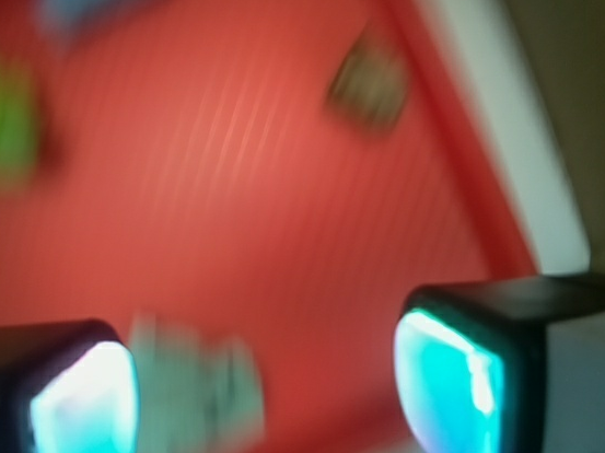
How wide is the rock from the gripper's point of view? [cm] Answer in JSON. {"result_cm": 3.7}
